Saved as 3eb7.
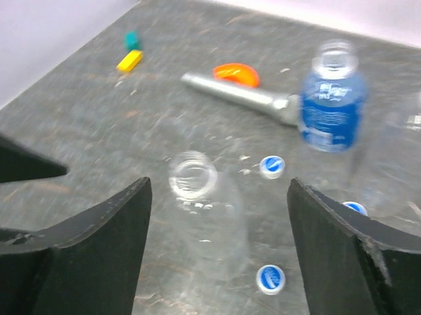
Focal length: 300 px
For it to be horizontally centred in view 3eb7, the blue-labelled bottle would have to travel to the left.
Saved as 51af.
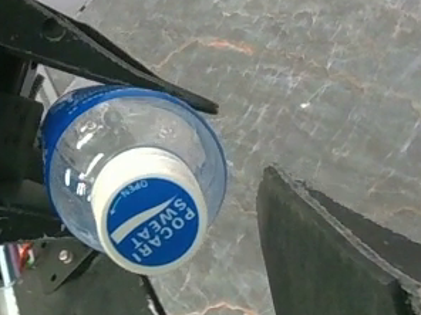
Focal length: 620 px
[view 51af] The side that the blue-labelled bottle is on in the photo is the left.
